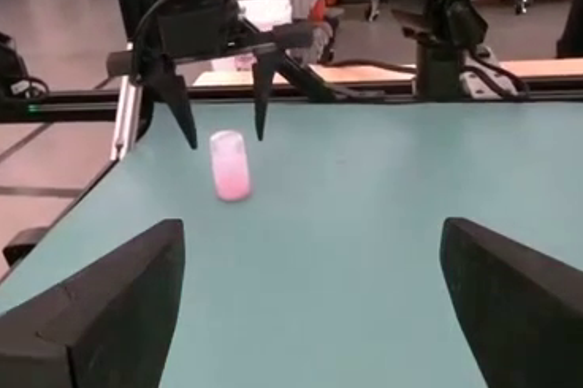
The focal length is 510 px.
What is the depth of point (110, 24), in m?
4.321
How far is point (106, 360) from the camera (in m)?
0.068
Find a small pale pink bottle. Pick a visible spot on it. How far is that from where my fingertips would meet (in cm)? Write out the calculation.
Where the fingertips would meet: pixel (311, 236), depth ≈ 10.9 cm
Small pale pink bottle: pixel (230, 163), depth ≈ 47.1 cm
Forward = object depth − fingertip depth = 47.1 − 10.9 = 36.2 cm
Right of the fingertips ≈ -4.0 cm
Down from the fingertips ≈ -0.5 cm
Distance = √(forward² + right² + down²) = √(36.2² + (-4.0)² + (-0.5)²) = 36.4 cm
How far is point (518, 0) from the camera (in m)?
3.633
